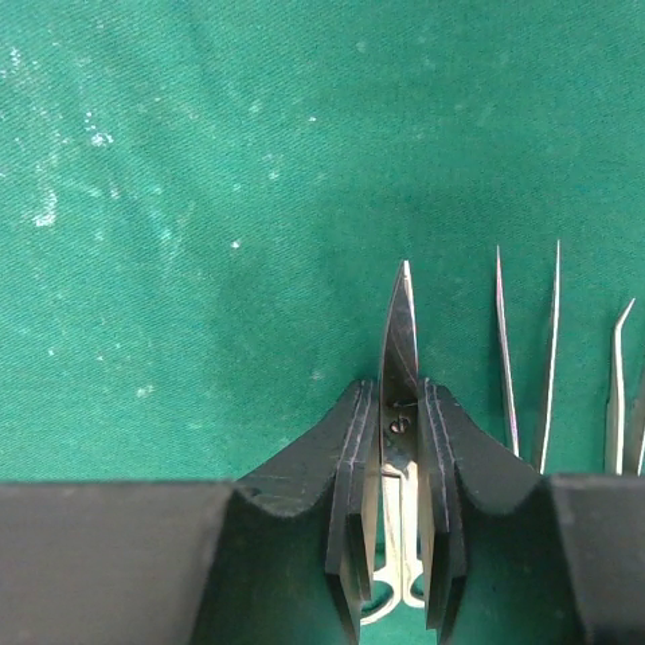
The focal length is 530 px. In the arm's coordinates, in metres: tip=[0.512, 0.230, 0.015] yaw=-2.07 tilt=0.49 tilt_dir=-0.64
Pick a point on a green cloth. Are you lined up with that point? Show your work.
Green cloth: at (210, 175)
Spot straight below the gripper: (389, 387)
Gap right in the image ≈ -0.042 m
Gap up in the image ≈ 0.058 m
Image right, in the arm's axes = (cos(yaw), sin(yaw)) = (cos(-2.07), sin(-2.07)) = (-0.479, -0.878)
Image up, in the arm's axes = (-sin(yaw), cos(yaw)) = (0.878, -0.479)
Move = gap right · image right + gap up · image up = -0.042 · (-0.479, -0.878) + 0.058 · (0.878, -0.479) = (0.071, 0.009) m
Target = tip + move = (0.512, 0.230) + (0.071, 0.009) = (0.583, 0.239) m
Length of the move = √(0.071² + 0.009²) = 0.072 m
Lined up (within 0.02 m)? 0.072 ≥ 0.02, so no
